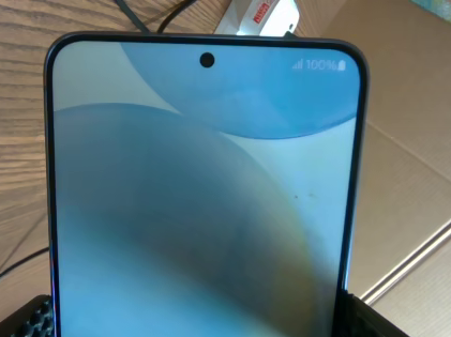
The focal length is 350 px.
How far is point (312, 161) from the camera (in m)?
0.078
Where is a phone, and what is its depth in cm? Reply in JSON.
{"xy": [205, 127], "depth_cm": 7.7}
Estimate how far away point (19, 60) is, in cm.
20.4
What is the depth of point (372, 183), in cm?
73.2
